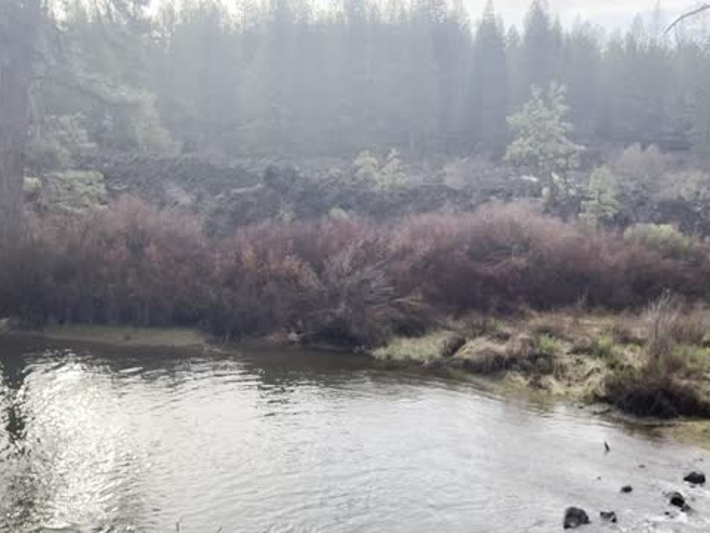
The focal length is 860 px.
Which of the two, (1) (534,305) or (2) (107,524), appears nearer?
(2) (107,524)

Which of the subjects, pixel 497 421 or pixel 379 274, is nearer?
pixel 497 421

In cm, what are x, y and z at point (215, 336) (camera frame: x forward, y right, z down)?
(2220, -364, 183)

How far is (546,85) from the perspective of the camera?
80758 mm

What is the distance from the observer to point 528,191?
3949 cm

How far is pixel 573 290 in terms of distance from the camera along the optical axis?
83.9ft

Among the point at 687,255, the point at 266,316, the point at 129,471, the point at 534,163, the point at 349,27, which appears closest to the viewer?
the point at 129,471

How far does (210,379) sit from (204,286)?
5.71m

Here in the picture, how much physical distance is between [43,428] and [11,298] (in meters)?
10.0

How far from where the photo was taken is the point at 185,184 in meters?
35.9

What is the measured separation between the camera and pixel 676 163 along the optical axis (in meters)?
65.4

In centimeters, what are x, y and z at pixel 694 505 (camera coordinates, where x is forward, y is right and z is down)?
(1176, 457, 322)

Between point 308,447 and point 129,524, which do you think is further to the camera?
point 308,447

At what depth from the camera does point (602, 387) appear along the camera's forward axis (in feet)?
56.5

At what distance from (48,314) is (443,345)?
417 inches

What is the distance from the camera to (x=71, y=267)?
23529 millimetres

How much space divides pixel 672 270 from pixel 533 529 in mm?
17691

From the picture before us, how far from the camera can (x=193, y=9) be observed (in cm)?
7388

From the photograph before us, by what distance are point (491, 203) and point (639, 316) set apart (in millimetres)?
10375

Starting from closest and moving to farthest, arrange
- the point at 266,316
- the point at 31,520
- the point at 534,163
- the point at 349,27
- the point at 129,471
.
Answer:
the point at 31,520, the point at 129,471, the point at 266,316, the point at 534,163, the point at 349,27

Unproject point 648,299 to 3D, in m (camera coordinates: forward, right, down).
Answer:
(25.79, 8.68, 0.99)

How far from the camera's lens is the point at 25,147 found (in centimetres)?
2495

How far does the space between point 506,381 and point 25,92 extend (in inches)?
632
